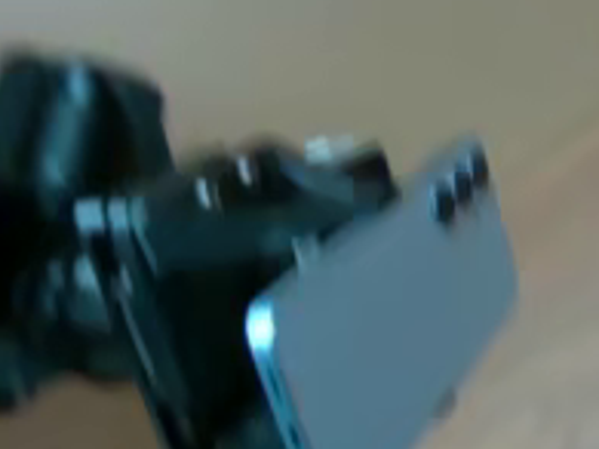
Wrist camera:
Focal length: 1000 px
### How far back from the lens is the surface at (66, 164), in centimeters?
Close to 41.3 cm.

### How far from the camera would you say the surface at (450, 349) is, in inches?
Looks like 13.1 in.

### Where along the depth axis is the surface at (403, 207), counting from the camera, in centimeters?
The camera is 31.6 cm from the surface at (403, 207).

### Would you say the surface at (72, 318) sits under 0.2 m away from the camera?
No.

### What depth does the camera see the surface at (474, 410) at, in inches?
Estimated at 23.6 in.

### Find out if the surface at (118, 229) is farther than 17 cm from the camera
Yes.

